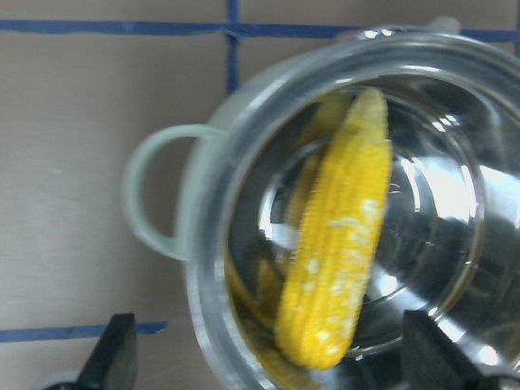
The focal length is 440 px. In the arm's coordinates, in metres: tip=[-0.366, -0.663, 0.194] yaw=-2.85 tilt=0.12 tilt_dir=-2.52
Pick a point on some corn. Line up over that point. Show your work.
Corn: at (340, 224)
Spot straight below the gripper: (220, 219)
Gap right in the picture ≈ 0.064 m
Gap up in the picture ≈ 0.013 m
Picture right, in the arm's axes = (cos(yaw), sin(yaw)) = (cos(-2.85), sin(-2.85)) = (-0.958, -0.287)
Picture up, in the arm's axes = (-sin(yaw), cos(yaw)) = (0.287, -0.958)
Move = gap right × picture right + gap up × picture up = 0.064 × (-0.958, -0.287) + 0.013 × (0.287, -0.958) = (-0.058, -0.031) m
Target = tip + move = (-0.366, -0.663) + (-0.058, -0.031) = (-0.424, -0.694) m
Length of the move = √((-0.058)² + (-0.031)²) = 0.066 m
Lined up before moving (within 0.02 m)? 0.066 ≥ 0.02, so no
